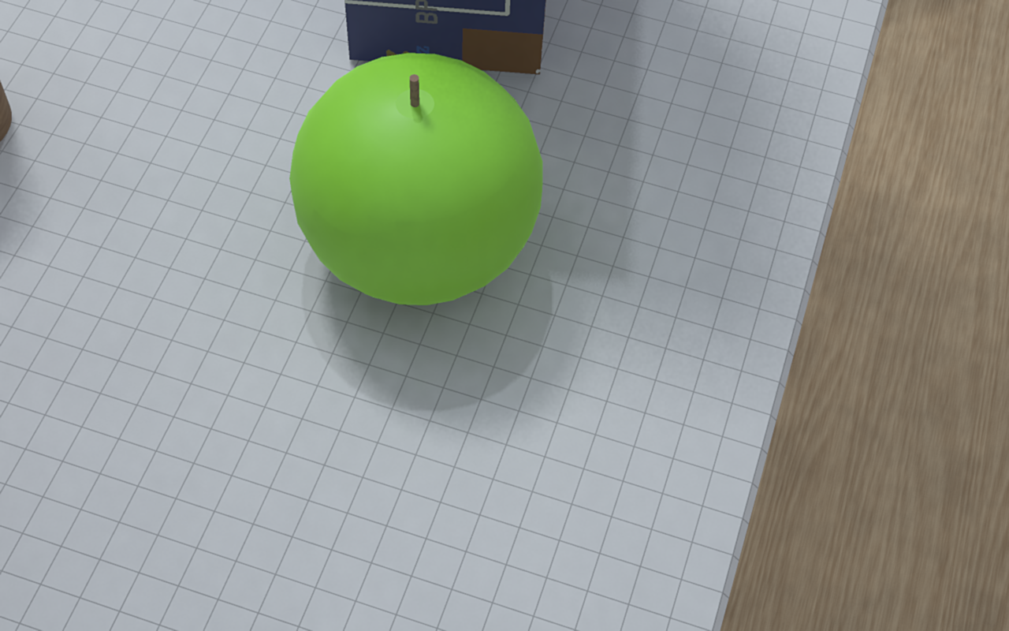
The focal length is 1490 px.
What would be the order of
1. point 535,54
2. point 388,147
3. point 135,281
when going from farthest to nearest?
point 535,54, point 135,281, point 388,147

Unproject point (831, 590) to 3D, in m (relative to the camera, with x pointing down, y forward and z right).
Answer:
(0.216, 1.169, 0.257)

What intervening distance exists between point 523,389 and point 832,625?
2.634 ft

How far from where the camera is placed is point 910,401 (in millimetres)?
1263

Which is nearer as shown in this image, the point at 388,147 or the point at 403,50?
the point at 388,147

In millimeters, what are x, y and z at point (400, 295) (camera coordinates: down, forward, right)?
(-6, 408, -29)

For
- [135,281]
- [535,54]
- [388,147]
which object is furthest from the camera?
[535,54]

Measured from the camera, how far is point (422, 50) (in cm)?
48.0

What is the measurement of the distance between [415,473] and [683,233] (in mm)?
114

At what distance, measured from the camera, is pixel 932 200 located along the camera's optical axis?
4.525 feet

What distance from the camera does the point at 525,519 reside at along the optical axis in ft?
1.317

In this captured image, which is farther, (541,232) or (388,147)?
(541,232)

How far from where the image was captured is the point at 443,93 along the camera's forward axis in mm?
396

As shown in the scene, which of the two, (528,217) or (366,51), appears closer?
(528,217)

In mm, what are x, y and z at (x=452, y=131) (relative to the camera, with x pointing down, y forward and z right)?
(-48, 390, -14)

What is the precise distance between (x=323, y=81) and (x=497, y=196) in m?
0.113

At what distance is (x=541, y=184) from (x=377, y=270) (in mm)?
53

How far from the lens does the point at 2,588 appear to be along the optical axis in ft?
1.268

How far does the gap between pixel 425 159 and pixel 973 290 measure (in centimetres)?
103.7

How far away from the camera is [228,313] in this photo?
1.422ft

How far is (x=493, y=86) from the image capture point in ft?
1.338

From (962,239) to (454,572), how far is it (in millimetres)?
1064

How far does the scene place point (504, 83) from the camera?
0.484 metres
